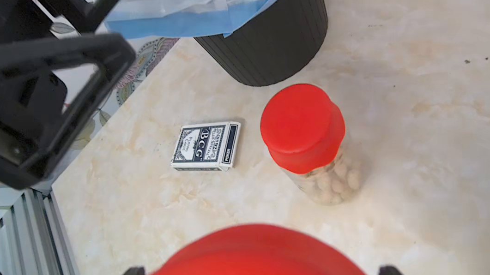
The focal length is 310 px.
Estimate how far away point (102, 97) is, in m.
0.14
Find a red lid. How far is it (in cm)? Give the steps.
Pixel: (302, 120)
Opposite edges: (283, 89), (322, 166)
Apparent size = √((322 − 283)² + (166 − 89)²) = 86 px
Actual size ≈ 7.2 cm
Distance from the camera = focal length × actual size ÷ apparent size = 310 × 7.2 ÷ 86 = 26.0 cm
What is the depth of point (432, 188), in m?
0.31
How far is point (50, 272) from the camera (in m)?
0.50
